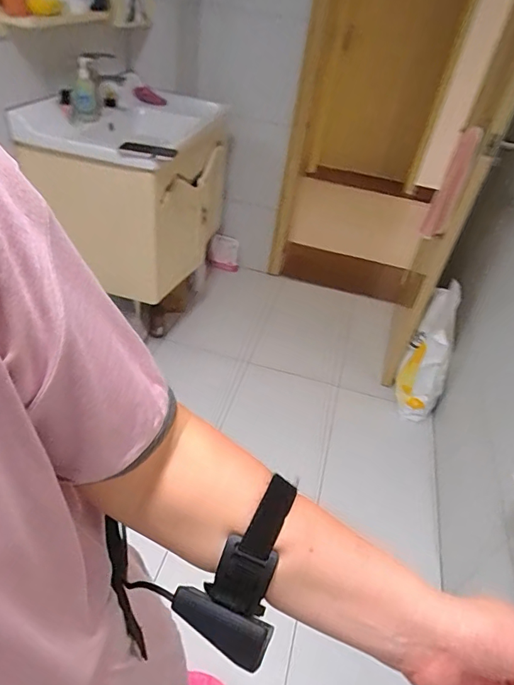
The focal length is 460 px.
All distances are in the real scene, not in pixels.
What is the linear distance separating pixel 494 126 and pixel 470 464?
3.766 feet

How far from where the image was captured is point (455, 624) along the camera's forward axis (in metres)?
0.283

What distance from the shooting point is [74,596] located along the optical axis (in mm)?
282

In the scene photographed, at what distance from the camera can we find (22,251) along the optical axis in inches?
8.09

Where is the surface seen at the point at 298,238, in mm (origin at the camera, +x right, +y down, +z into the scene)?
(247, -620, 2803)

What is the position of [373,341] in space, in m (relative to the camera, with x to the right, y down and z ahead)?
(0.533, -0.003, 2.140)

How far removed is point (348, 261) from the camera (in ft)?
9.016

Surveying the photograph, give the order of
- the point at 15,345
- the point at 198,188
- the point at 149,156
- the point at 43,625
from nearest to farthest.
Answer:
1. the point at 15,345
2. the point at 43,625
3. the point at 149,156
4. the point at 198,188

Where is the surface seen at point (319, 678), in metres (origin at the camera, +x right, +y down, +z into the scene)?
(0.164, 0.877, 1.174)

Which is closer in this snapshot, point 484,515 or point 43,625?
point 43,625

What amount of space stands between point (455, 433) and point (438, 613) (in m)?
1.617

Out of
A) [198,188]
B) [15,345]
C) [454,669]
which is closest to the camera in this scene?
[15,345]

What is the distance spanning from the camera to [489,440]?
1.688 metres

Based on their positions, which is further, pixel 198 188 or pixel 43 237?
pixel 198 188

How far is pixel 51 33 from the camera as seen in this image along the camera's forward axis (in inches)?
52.70

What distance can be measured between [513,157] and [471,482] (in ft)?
3.718

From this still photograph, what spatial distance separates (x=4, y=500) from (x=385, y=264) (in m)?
2.621

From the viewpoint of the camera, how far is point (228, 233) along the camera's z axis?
2283 millimetres

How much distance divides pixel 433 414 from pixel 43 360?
1783 millimetres

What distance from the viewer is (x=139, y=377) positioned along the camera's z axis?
0.929 ft

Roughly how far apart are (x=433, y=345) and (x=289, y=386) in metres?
0.608

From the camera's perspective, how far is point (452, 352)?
1.678 meters

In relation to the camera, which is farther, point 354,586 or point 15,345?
point 354,586
